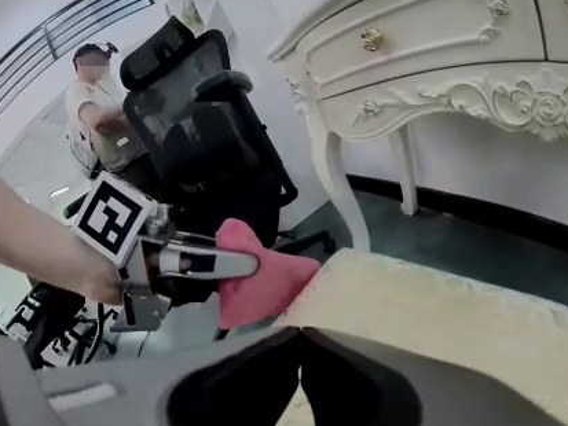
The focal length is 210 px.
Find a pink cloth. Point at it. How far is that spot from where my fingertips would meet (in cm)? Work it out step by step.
Where the fingertips would meet: pixel (289, 321), depth ~ 10.7 cm
Pink cloth: pixel (249, 300), depth ~ 23.8 cm
Forward = object depth - fingertip depth = 23.8 - 10.7 = 13.1 cm
Right of the fingertips ~ -5.6 cm
Down from the fingertips ~ 3.9 cm
Straight-line distance = sqrt(forward**2 + right**2 + down**2) = sqrt(13.1**2 + (-5.6)**2 + 3.9**2) = 14.8 cm
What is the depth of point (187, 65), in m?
0.632
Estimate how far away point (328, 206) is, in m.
1.255
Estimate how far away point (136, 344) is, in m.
1.019
